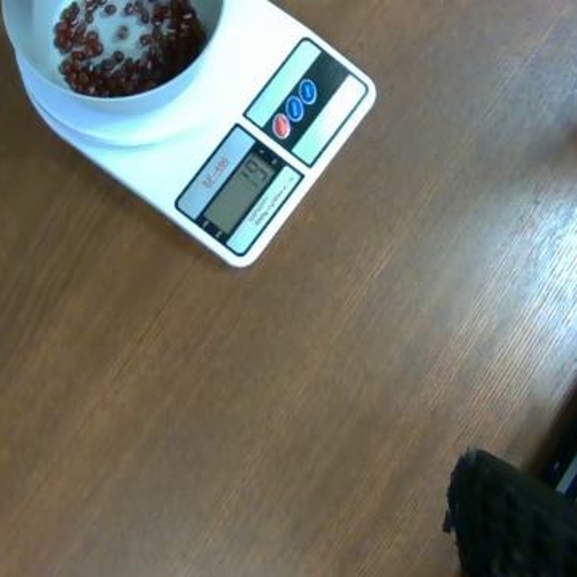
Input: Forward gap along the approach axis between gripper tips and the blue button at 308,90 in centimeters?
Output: 29.0
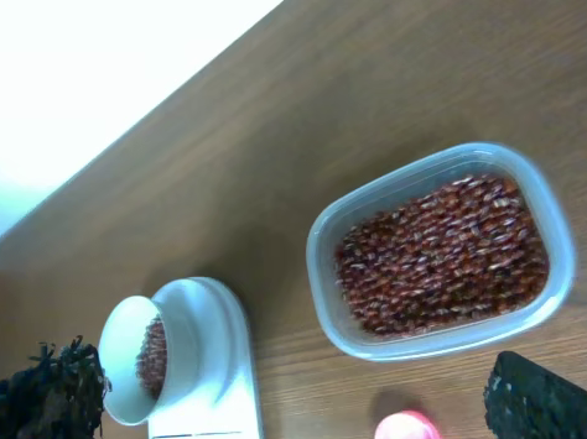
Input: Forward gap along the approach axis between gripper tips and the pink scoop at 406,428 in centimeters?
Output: 14.0
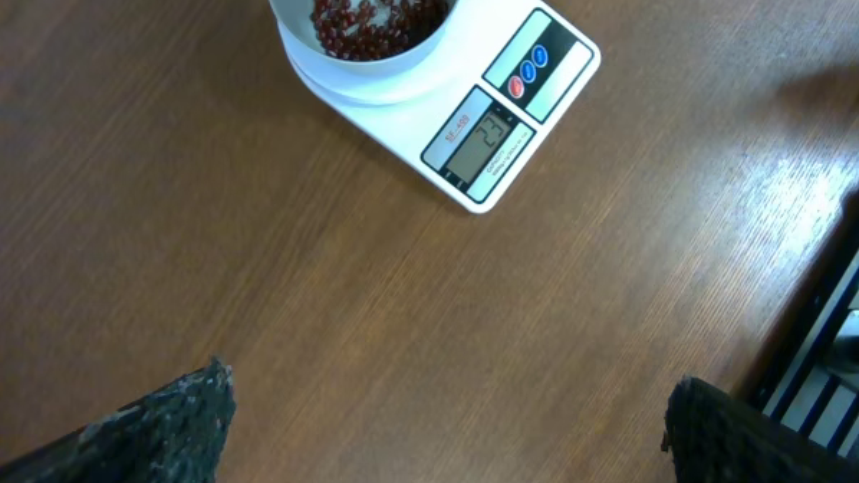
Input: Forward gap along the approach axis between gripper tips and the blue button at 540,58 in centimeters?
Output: 28.9
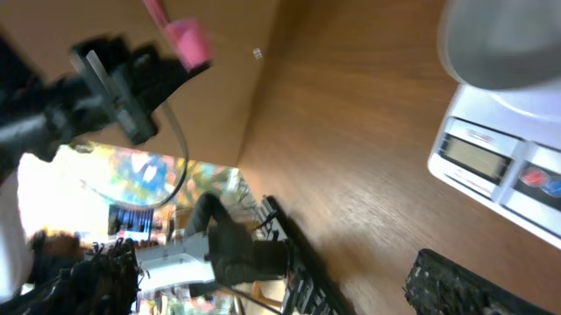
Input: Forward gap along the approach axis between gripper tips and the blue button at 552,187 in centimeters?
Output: 10.3
